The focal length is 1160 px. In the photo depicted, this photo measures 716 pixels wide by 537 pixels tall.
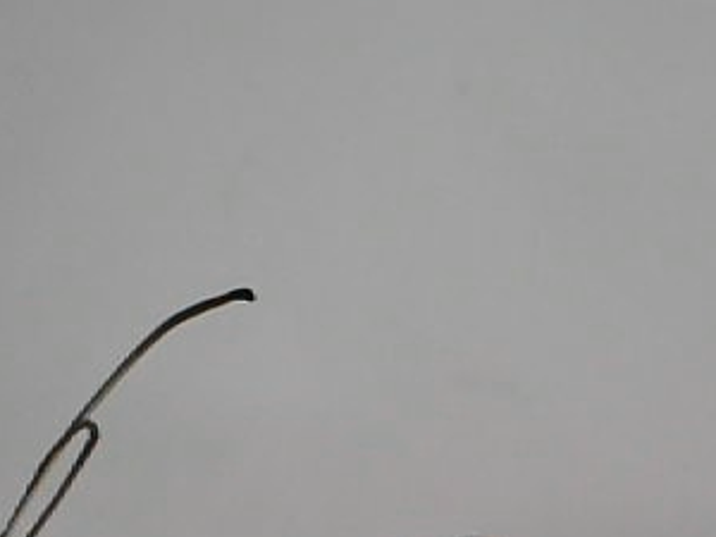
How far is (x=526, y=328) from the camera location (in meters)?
0.269

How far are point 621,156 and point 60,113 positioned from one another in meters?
0.176

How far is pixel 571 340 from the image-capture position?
0.263 meters

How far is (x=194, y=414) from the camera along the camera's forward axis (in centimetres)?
30.1

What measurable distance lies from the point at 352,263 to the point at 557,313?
2.26 inches

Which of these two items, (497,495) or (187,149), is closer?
(497,495)

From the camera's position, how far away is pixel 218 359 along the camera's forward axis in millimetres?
304

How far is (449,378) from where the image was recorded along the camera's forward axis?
27.3 centimetres

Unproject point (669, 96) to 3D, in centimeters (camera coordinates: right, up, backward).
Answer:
(7.4, 4.1, -27.6)

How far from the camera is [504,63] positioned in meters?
0.299

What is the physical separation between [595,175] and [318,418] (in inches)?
3.50

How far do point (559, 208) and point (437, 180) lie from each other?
0.034 m

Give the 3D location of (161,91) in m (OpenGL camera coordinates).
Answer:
(-0.057, 0.051, -0.348)

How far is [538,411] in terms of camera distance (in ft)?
0.852

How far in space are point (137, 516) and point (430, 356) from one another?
0.086 m

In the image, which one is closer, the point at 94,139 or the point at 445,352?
the point at 445,352

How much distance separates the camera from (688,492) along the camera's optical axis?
0.788 feet

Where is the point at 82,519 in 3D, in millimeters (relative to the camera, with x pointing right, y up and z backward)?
(-70, -64, -303)

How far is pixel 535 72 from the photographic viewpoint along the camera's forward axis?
0.294m

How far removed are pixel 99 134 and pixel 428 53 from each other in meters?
0.104
